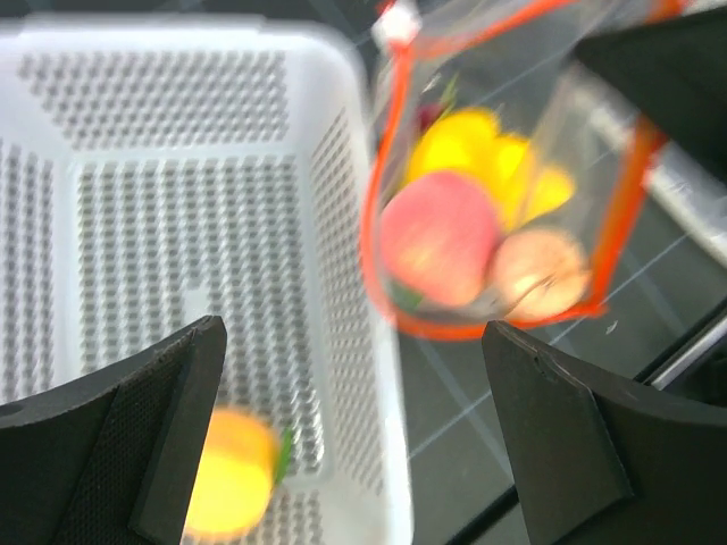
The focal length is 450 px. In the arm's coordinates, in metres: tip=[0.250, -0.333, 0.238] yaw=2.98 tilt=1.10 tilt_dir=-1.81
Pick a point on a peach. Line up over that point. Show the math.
Peach: at (436, 237)
Going straight down, the gripper lands at: (319, 355)
Offset right in the image ~ 0.052 m
Offset up in the image ~ 0.054 m
Image right, in the arm's axes = (cos(yaw), sin(yaw)) = (cos(2.98), sin(2.98)) = (-0.987, 0.161)
Image up, in the arm's axes = (-sin(yaw), cos(yaw)) = (-0.161, -0.987)
Move = offset right * image right + offset up * image up = 0.052 * (-0.987, 0.161) + 0.054 * (-0.161, -0.987) = (-0.060, -0.045) m
Target = tip + move = (0.250, -0.333) + (-0.060, -0.045) = (0.190, -0.378) m
Distance to move = sqrt((-0.060)**2 + (-0.045)**2) = 0.075 m
Lined up before the move (within 0.02 m)? 0.075 >= 0.02, so no
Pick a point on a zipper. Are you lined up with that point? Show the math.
Zipper: at (368, 233)
Going straight down, the gripper lands at: (319, 355)
Offset right in the image ~ 0.016 m
Offset up in the image ~ 0.055 m
Image right, in the arm's axes = (cos(yaw), sin(yaw)) = (cos(2.98), sin(2.98)) = (-0.987, 0.161)
Image up, in the arm's axes = (-sin(yaw), cos(yaw)) = (-0.161, -0.987)
Move = offset right * image right + offset up * image up = 0.016 * (-0.987, 0.161) + 0.055 * (-0.161, -0.987) = (-0.025, -0.052) m
Target = tip + move = (0.250, -0.333) + (-0.025, -0.052) = (0.225, -0.385) m
Distance to move = sqrt((-0.025)**2 + (-0.052)**2) = 0.058 m
Lined up (within 0.02 m)? 0.058 >= 0.02, so no
